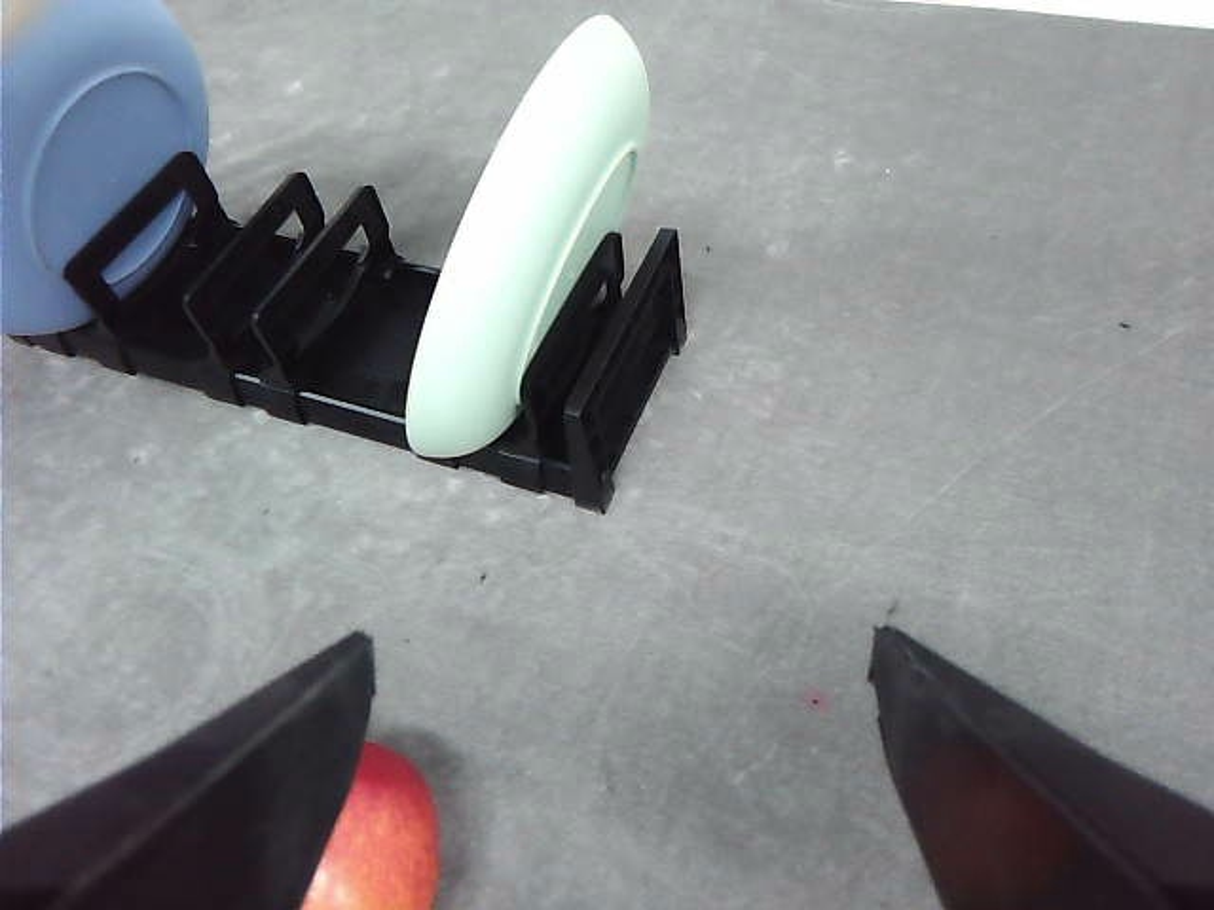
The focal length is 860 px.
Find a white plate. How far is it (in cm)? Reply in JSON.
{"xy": [554, 184], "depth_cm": 29.6}
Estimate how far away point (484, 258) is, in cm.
29.0
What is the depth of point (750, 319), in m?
0.478
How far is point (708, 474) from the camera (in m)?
0.422
